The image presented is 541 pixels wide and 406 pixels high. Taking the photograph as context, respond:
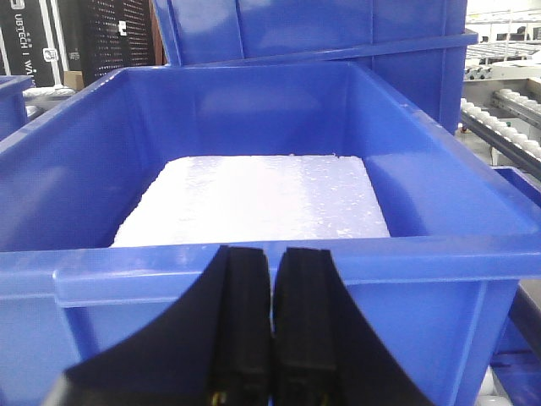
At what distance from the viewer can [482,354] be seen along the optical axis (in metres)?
0.237

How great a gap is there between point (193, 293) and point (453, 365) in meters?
0.211

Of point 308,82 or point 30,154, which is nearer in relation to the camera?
point 30,154

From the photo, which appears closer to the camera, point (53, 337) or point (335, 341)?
point (335, 341)

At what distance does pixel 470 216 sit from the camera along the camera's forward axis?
0.263m

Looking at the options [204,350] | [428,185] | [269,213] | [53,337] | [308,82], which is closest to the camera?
[204,350]

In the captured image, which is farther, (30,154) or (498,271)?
(30,154)

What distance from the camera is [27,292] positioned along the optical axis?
194 millimetres

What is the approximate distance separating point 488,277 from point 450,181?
0.362 feet

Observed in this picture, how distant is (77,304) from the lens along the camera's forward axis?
0.193 meters

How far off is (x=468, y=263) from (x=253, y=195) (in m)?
0.272

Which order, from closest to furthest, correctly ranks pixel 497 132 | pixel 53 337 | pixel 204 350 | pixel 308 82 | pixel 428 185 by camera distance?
pixel 204 350
pixel 53 337
pixel 428 185
pixel 308 82
pixel 497 132

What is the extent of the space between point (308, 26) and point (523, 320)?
450 millimetres

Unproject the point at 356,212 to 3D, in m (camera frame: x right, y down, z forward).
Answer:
(0.090, 0.028, 0.398)

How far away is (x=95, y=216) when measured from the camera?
449 mm

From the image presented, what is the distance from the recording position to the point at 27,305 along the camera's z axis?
213 mm

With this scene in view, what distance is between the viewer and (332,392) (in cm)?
7.4

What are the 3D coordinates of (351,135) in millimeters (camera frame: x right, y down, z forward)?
(126, -68, 592)

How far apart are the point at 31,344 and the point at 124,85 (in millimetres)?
413

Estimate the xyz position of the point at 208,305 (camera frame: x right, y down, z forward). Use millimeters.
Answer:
(-11, 25, 86)

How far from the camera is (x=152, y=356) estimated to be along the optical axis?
6.9 cm

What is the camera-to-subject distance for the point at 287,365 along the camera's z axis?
0.074 meters

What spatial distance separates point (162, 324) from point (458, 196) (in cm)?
25.1
